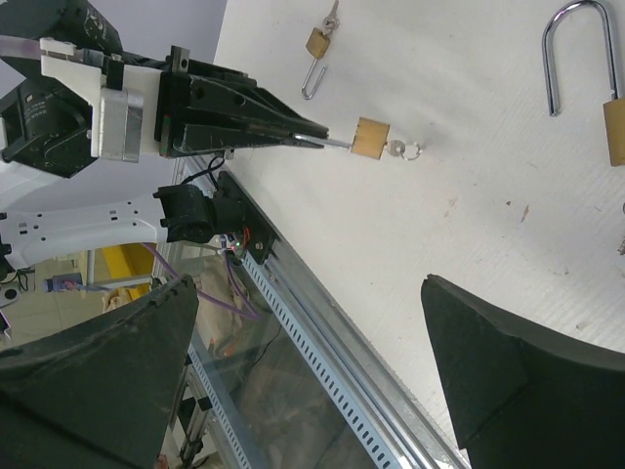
1. Is pixel [405, 292] nearer to the camera than pixel [73, 330], or the other way round?
Pixel [73, 330].
2. Is pixel [423, 166] nearer to the camera than pixel [502, 379], or the other way round?
Pixel [502, 379].
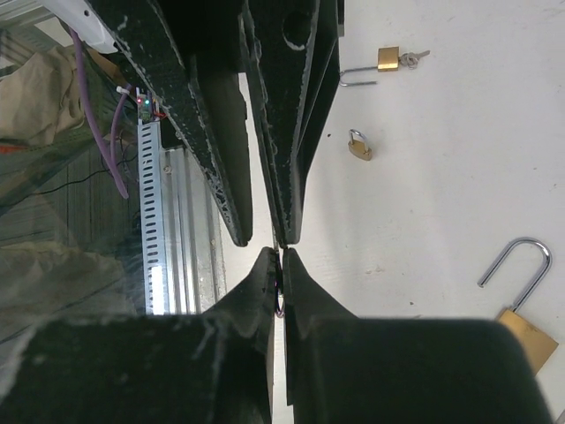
3. Is pixel [199, 27] nearer to the camera than pixel [483, 329], or the other way round?
Pixel [483, 329].
4. Is pixel [258, 38] nearer to the camera than pixel [527, 310], or the other way round?
Pixel [258, 38].
